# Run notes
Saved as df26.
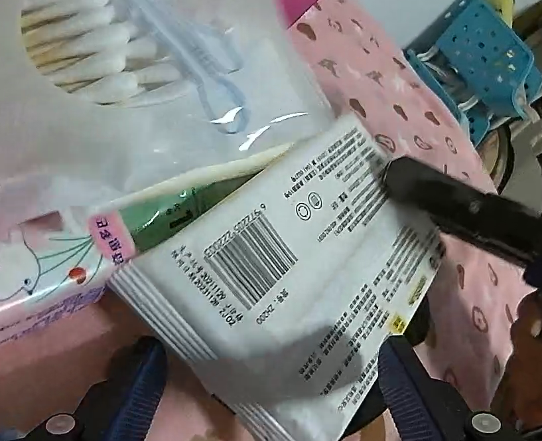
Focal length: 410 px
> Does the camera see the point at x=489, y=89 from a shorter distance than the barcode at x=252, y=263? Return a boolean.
False
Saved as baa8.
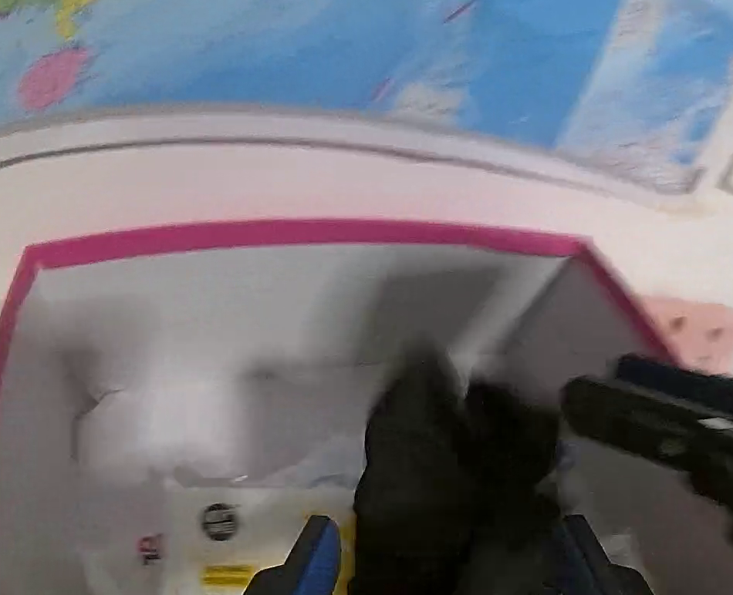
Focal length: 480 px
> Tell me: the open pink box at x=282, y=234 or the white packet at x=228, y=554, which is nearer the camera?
white packet
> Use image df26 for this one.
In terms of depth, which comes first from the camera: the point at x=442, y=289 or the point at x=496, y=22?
point at x=442, y=289
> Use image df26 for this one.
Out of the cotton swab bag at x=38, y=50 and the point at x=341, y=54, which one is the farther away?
point at x=341, y=54
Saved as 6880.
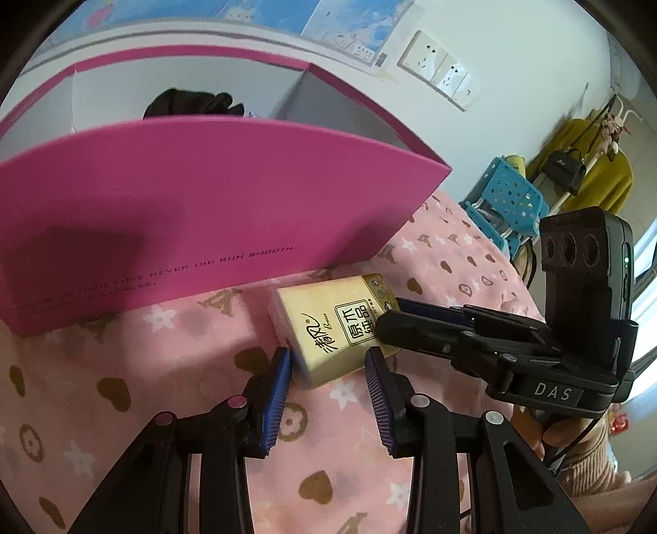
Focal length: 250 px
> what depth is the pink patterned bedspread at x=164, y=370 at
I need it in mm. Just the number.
105
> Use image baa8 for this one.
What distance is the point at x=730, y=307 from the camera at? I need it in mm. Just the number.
437
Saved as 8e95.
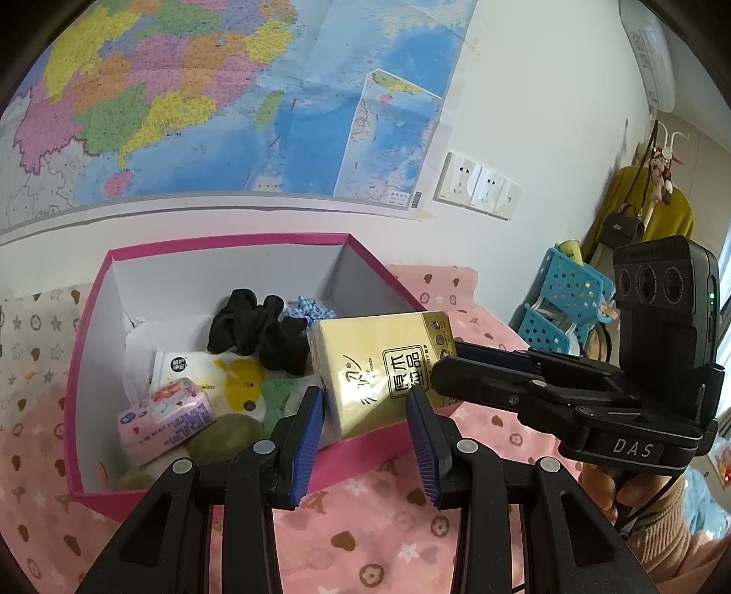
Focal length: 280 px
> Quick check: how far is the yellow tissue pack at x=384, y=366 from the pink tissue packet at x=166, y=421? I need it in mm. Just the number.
145
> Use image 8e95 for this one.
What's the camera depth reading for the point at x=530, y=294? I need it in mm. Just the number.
850
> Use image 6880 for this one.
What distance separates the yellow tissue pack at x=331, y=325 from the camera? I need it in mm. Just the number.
125
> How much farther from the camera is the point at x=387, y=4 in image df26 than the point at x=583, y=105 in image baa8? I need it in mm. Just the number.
434
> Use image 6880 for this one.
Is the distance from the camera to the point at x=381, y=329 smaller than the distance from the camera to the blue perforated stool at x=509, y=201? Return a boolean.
True
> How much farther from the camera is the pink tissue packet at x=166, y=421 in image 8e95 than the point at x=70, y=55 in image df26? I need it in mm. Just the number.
59
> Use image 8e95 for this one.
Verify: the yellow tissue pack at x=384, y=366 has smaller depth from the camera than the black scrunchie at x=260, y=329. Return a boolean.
True
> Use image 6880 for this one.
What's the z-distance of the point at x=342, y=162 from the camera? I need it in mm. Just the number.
105
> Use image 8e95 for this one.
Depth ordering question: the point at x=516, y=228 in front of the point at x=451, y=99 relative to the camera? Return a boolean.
False
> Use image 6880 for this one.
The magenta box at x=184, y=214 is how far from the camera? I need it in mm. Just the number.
86
